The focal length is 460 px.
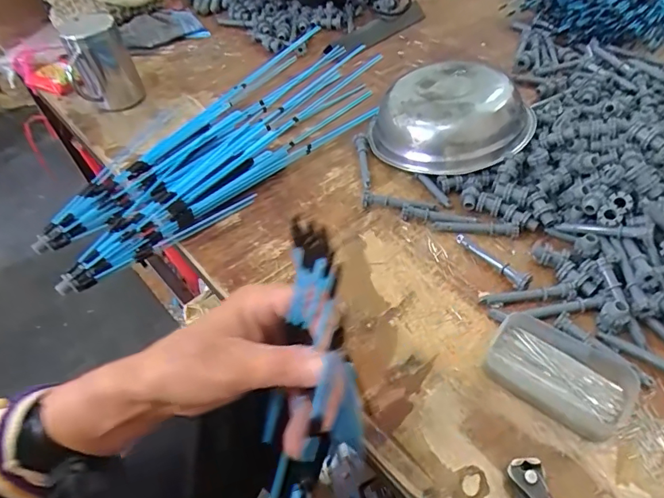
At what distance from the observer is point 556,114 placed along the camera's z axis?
0.629 meters

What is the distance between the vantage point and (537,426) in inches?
15.46

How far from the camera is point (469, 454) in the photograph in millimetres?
382

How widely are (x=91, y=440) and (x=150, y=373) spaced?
9.1 cm

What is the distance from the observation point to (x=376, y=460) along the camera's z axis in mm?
390

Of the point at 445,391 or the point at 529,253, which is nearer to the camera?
the point at 445,391

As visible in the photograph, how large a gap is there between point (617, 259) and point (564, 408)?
6.67 inches

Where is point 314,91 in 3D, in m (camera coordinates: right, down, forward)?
(-0.025, -0.241, 0.713)

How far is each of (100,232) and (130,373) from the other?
35.0 centimetres

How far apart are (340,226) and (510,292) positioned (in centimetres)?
21.3

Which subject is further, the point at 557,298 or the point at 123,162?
the point at 123,162

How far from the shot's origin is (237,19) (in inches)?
38.41

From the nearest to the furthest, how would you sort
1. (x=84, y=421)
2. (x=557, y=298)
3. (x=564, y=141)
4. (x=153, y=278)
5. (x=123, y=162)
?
(x=84, y=421), (x=557, y=298), (x=564, y=141), (x=123, y=162), (x=153, y=278)

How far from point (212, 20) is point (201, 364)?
37.99 inches

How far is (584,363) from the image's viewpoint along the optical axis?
408mm

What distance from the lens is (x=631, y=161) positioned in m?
0.502

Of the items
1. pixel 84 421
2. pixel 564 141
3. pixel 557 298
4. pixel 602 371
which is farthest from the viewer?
pixel 564 141

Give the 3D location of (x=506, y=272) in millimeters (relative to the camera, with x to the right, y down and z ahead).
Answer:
(189, 25, 490)

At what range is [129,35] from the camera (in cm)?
98.3

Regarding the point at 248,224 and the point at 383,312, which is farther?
the point at 248,224

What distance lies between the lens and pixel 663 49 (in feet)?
2.537

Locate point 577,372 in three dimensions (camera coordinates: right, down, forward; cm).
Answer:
(22.1, 11.1, 40.5)

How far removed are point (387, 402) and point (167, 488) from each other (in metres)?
0.255
